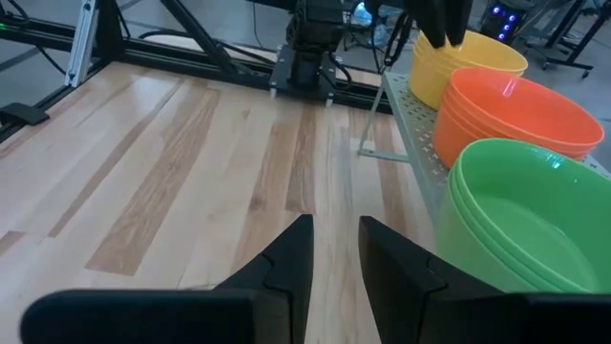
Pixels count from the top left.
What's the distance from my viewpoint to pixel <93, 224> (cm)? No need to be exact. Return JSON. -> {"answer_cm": 33}
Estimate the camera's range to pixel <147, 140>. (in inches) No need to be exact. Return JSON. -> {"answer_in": 17}
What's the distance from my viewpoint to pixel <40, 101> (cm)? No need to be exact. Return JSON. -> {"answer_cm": 45}
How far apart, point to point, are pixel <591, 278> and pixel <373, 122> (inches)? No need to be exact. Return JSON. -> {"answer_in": 17}
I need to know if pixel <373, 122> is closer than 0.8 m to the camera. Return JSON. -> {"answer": true}
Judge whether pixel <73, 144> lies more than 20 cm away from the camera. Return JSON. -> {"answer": true}
